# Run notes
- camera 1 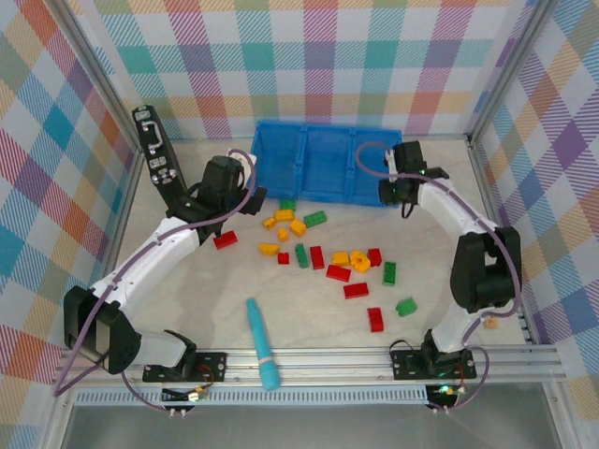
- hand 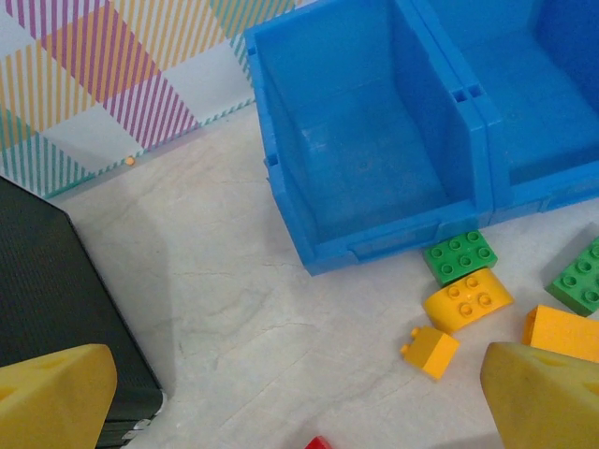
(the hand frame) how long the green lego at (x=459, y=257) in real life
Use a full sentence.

The estimate for the length of the green lego at (x=459, y=257) is 50 millimeters.

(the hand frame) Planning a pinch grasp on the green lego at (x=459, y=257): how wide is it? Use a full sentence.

The width of the green lego at (x=459, y=257) is 33 millimeters.

